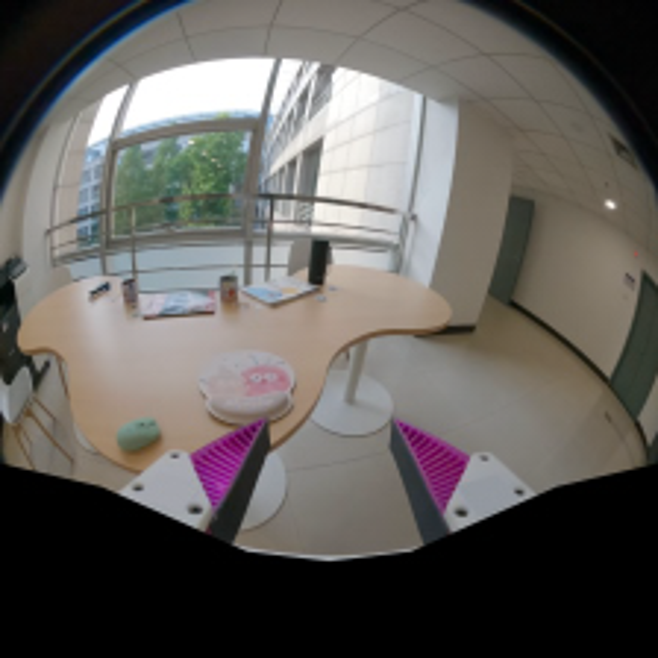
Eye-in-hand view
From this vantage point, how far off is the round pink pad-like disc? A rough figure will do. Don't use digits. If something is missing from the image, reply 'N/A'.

fifty-six centimetres

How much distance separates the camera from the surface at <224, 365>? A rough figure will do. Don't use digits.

fifty-nine centimetres

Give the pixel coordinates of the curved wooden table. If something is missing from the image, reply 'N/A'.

<133, 359>

